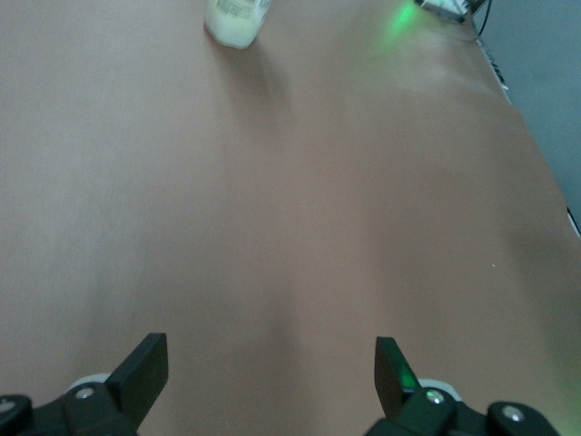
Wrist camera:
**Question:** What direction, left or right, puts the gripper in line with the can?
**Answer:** Left

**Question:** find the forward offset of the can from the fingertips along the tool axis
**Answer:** Around 28.3 centimeters

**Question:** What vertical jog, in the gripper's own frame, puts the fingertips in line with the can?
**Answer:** 28.4 centimeters up

